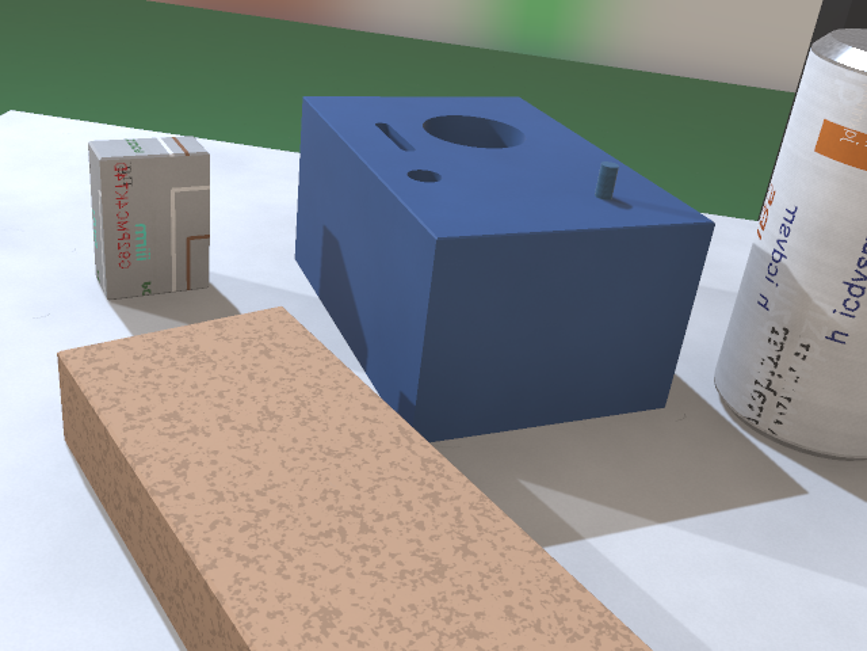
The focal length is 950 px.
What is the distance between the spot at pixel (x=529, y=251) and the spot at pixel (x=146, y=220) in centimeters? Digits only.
14.4
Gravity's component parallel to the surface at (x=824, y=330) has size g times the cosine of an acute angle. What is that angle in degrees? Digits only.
0
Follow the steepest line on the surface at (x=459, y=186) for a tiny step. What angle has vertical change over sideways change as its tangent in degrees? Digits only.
0
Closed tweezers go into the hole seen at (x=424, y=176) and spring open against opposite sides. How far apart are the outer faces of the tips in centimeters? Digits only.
1.1
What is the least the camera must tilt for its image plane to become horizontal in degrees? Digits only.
62
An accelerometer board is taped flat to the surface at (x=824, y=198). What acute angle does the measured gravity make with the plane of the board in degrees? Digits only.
0
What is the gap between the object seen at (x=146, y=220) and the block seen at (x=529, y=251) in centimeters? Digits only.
3.8
